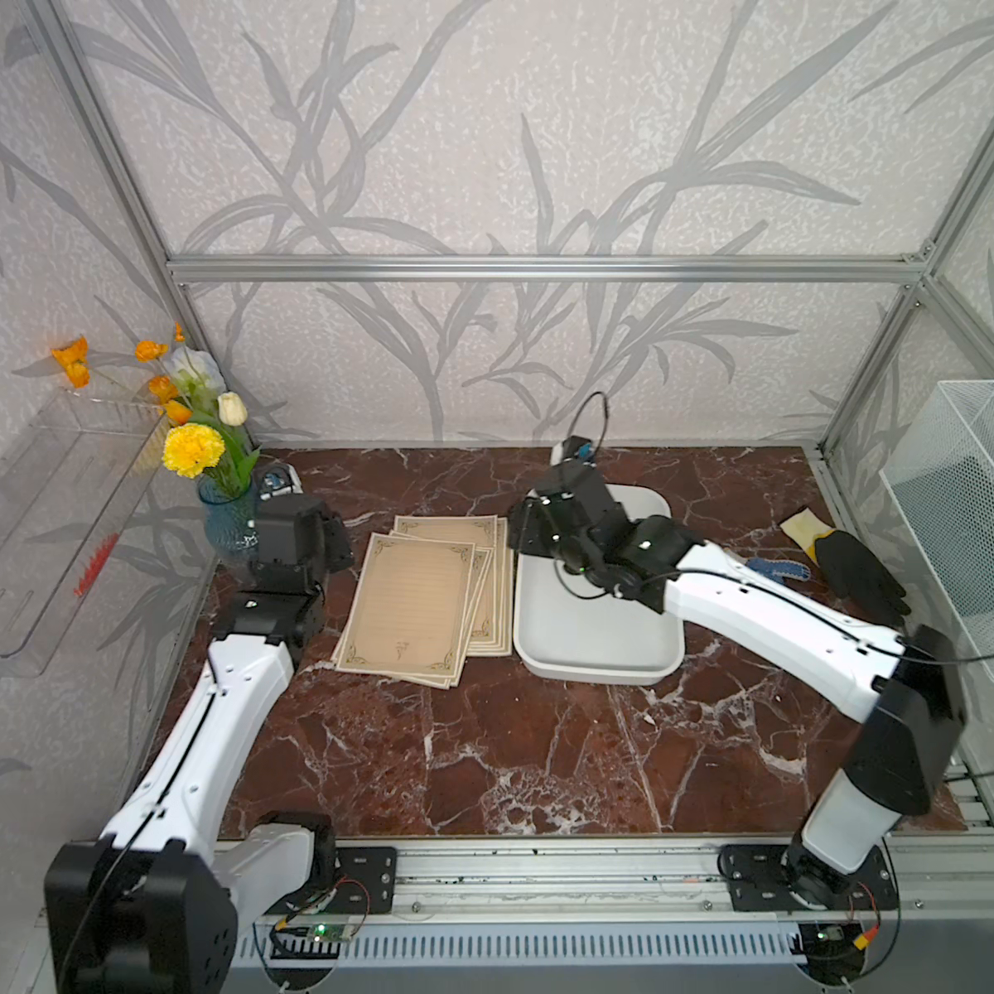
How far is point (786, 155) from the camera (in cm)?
86.2
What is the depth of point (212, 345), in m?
1.064
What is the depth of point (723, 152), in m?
0.856
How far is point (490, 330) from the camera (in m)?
1.071
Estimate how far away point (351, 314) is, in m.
1.047
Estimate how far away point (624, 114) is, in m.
0.821
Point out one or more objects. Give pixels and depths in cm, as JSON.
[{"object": "aluminium cage frame", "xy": [919, 272], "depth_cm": 95.7}, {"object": "red pen", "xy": [95, 565], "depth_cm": 67.1}, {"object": "right circuit board with wires", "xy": [833, 952], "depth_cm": 73.3}, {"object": "yellow orange artificial flowers", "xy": [203, 440], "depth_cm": 78.9}]
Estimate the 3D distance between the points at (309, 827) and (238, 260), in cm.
81.8
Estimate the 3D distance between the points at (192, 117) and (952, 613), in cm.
117.9
